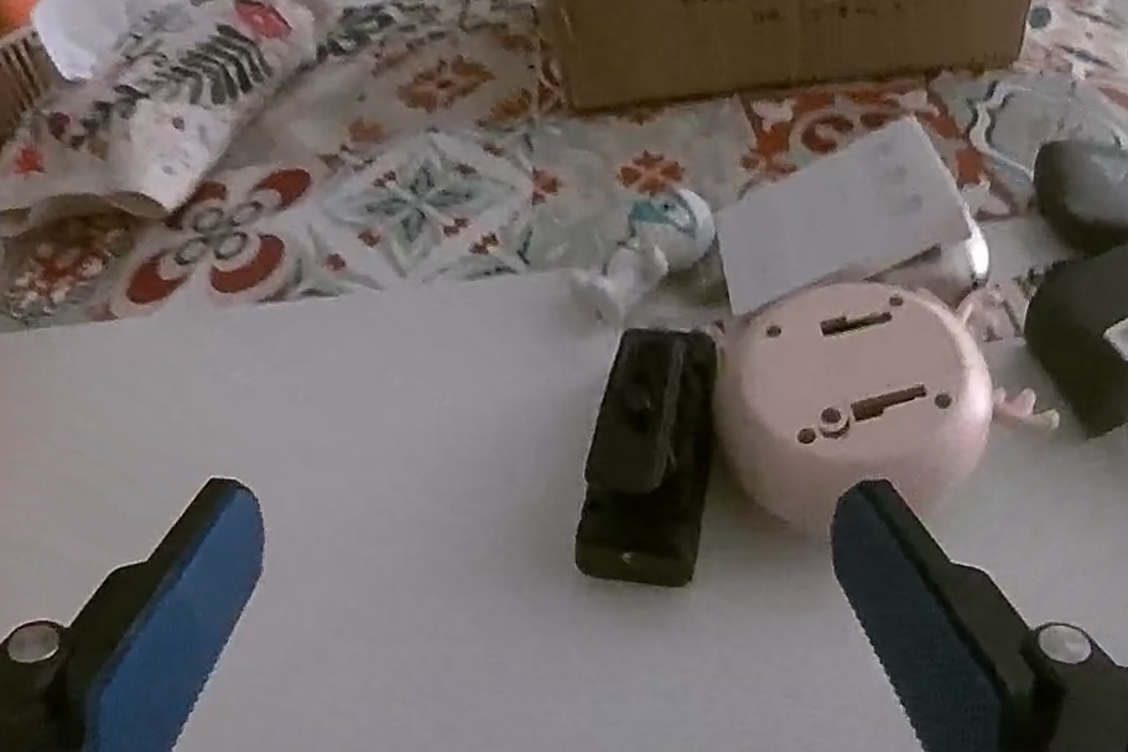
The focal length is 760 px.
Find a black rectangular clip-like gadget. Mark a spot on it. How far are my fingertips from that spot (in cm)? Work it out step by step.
Where the fingertips would meet: pixel (543, 477), depth ≈ 13.1 cm
Black rectangular clip-like gadget: pixel (644, 456), depth ≈ 15.0 cm
Forward = object depth - fingertip depth = 15.0 - 13.1 = 1.9 cm
Right of the fingertips ≈ 2.0 cm
Down from the fingertips ≈ 0.1 cm
Total distance = √(forward² + right² + down²) = √(1.9² + 2.0² + 0.1²) = 2.8 cm
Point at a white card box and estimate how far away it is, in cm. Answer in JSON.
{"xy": [846, 212], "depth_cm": 21.1}
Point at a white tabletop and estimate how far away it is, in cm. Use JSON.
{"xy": [431, 738], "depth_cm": 15.2}
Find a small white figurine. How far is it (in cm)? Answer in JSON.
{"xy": [642, 249], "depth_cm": 23.2}
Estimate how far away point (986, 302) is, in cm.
21.9
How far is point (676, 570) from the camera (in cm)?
16.6
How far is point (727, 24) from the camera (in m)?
0.300
